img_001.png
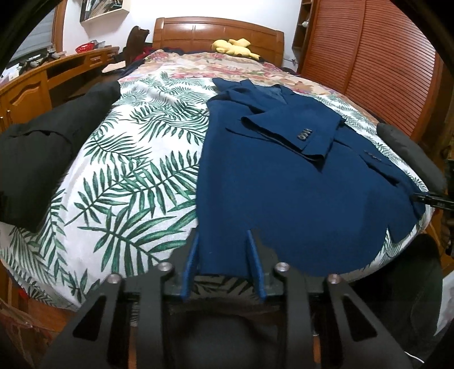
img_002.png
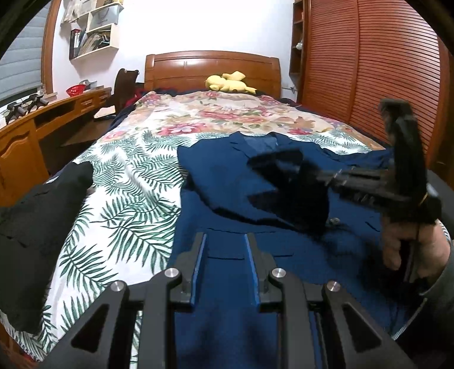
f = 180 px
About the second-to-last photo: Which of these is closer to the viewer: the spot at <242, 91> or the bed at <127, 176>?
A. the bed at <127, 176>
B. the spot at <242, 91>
A. the bed at <127, 176>
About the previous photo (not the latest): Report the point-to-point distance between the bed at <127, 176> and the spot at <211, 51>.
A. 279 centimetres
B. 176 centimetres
B. 176 centimetres
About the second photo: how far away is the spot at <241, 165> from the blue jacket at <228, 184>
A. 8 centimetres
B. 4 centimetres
A. 8 centimetres
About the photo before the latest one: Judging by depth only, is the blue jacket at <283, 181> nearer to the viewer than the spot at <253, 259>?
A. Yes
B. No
B. No
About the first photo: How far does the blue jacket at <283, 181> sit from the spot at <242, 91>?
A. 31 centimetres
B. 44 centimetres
A. 31 centimetres
